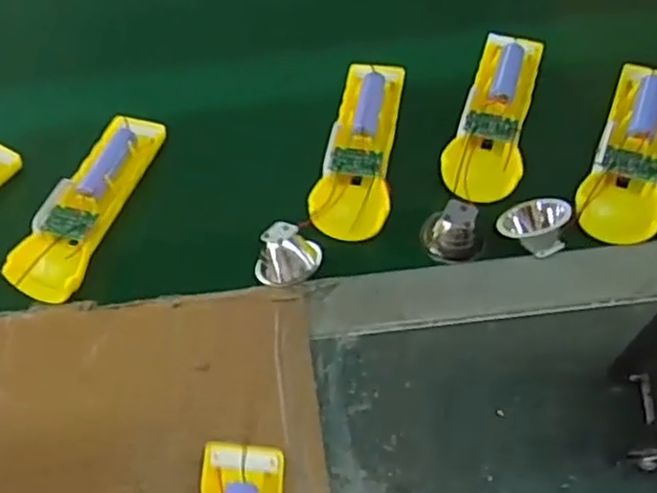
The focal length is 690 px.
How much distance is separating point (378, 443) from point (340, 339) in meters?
0.065

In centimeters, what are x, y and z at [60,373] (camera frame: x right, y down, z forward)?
(-16.1, 7.6, 39.5)

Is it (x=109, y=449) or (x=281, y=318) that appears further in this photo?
(x=281, y=318)

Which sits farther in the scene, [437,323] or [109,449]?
[437,323]

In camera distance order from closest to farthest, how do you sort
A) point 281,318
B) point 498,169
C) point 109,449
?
point 109,449 < point 281,318 < point 498,169

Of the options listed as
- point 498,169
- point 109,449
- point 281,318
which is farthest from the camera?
point 498,169

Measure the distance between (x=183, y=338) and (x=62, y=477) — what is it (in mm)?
103

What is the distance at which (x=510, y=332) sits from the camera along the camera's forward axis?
1.383 feet

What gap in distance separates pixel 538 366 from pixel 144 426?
0.754 feet

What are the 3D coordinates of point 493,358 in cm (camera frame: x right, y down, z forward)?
(9.5, 6.6, 41.6)

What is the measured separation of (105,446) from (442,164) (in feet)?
0.908

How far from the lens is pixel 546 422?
1.306 feet

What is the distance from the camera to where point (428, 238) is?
0.465 m

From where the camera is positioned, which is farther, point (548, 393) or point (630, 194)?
point (630, 194)

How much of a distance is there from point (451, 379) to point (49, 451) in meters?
0.235

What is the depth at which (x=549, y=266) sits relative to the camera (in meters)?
0.439

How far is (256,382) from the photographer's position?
1.302 feet

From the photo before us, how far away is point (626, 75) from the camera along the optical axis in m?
0.499

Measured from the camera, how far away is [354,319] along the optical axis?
425mm

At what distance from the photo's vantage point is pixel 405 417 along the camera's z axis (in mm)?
398

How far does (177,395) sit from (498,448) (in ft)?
0.600

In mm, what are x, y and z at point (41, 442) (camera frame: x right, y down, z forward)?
(-164, 112, 376)

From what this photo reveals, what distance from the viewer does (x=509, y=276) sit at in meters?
0.436
